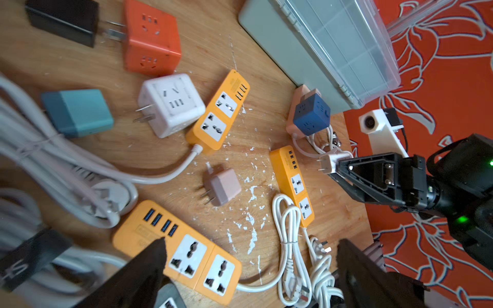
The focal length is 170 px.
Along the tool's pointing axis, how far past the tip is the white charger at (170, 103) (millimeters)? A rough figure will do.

I'd say 142 mm.

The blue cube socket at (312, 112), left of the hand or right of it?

Going by the photo, right.

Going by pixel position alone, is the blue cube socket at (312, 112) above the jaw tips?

Yes.

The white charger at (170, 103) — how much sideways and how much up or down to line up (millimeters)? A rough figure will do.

Go 93 mm to the left and 42 mm up.

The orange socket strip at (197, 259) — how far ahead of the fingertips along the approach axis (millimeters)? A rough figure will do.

Approx. 65 mm.

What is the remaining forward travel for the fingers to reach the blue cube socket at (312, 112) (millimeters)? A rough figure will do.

297 mm in the pointing direction.

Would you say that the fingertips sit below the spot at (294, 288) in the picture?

No.

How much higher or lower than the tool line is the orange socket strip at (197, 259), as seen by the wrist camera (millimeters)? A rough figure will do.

A correction of 113 mm down.

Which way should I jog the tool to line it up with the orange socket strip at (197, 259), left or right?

Left, I think.

